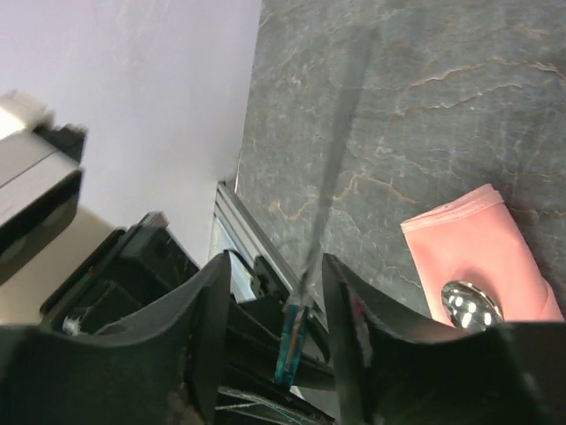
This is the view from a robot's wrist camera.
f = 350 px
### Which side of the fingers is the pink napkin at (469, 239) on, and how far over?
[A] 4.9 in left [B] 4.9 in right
[B]

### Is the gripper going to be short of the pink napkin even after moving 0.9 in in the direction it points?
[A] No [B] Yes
[B]

